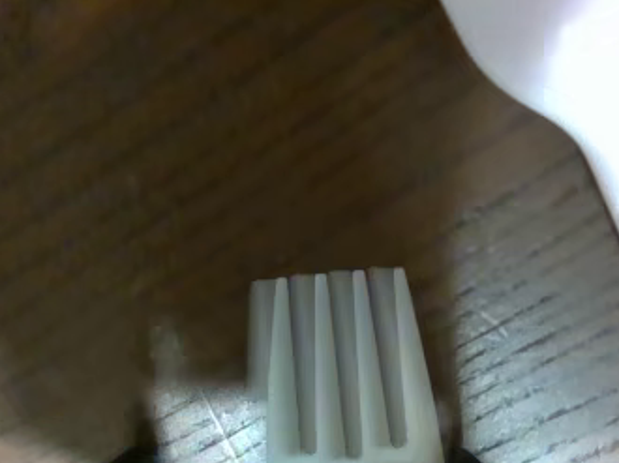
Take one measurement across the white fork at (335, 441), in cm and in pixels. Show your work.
Real size ≈ 2.4 cm
Edges: (268, 444), (437, 437)
Apparent size = sqrt((437 - 268)^2 + (444 - 437)^2) = 169 px
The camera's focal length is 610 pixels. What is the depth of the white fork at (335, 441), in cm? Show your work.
Depth = focal length * real size / apparent size = 610 * 2.4 / 169 = 8.7 cm
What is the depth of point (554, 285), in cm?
8.2
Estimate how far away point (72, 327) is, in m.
0.086
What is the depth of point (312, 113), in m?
0.073
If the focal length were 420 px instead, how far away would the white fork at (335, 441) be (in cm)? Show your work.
Depth = focal length * real size / apparent size = 420 * 2.4 / 169 = 6.0 cm
